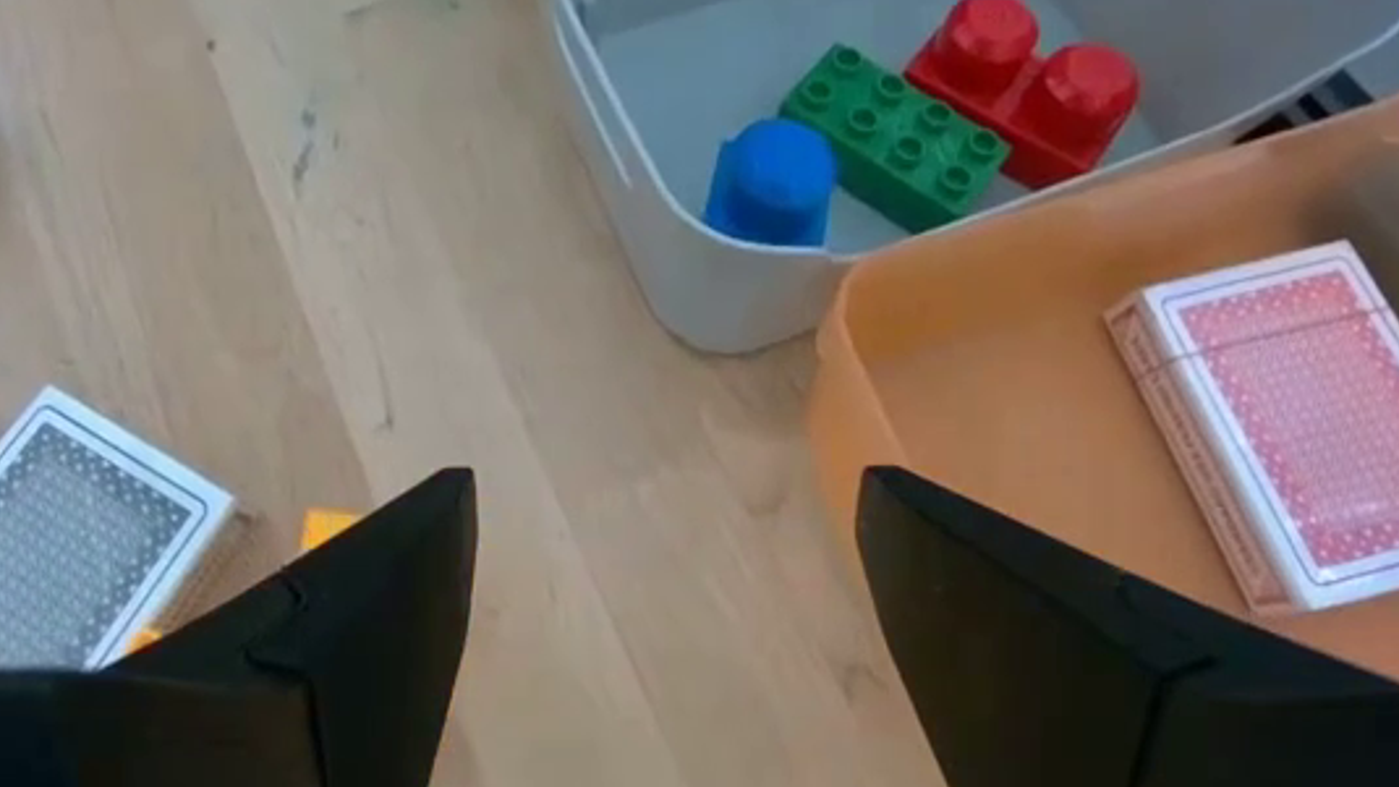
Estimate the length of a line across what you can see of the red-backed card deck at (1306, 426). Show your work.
Real size ≈ 8.9 cm
Edge pixels: (1228, 269), (1389, 592)
Size in pixels = √((1389 - 1228)² + (592 - 269)²) = 361 px
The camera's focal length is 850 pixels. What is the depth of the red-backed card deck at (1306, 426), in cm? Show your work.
Distance from the camera = focal length × real size / size in pixels = 850 × 8.9 / 361 = 21.0 cm
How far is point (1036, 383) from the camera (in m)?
0.244
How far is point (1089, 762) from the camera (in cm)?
6.4
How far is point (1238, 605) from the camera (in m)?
0.222
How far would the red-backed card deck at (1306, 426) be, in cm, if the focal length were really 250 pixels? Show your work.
Distance from the camera = focal length × real size / size in pixels = 250 × 8.9 / 361 = 6.2 cm
